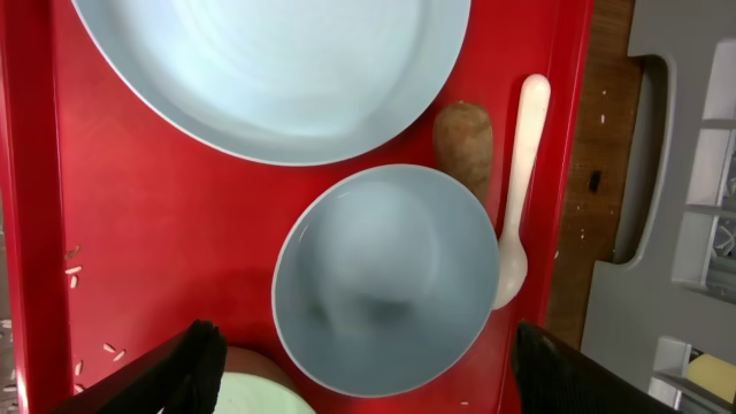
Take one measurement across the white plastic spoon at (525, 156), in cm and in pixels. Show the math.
True size ≈ 15.3 cm
Edge pixels: (506, 304), (537, 75)
Size in pixels = √((537 − 506)² + (304 − 75)²) = 231 px
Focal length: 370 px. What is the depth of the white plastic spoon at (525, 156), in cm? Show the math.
Depth = focal length × true size ÷ size in pixels = 370 × 15.3 ÷ 231 = 24.5 cm
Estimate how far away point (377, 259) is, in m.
0.23
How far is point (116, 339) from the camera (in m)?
0.20
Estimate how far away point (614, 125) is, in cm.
27.3
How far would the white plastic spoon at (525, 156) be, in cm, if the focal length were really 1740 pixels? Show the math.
Depth = focal length × true size ÷ size in pixels = 1740 × 15.3 ÷ 231 = 115.2 cm
